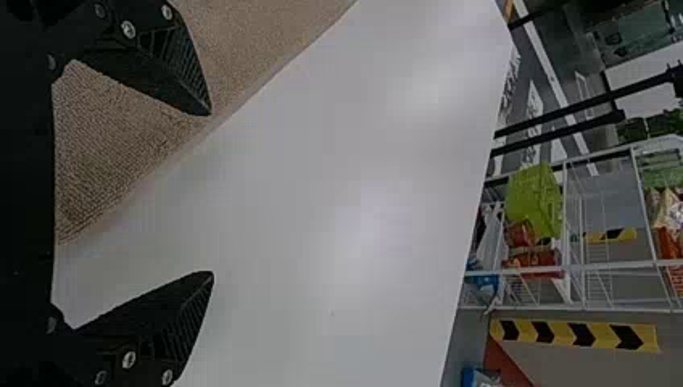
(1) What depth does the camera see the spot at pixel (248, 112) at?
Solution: 11 inches
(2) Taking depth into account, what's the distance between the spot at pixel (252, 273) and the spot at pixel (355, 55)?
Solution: 11 inches
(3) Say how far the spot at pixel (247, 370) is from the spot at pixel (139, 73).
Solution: 8 inches
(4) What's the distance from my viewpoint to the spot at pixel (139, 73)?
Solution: 6 inches
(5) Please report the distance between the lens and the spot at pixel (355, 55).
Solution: 16 inches
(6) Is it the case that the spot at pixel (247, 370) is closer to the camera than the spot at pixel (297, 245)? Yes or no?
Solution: yes
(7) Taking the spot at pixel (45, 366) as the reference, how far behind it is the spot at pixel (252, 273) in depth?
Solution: 7 inches
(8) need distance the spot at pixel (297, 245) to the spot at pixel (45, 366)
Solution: 8 inches
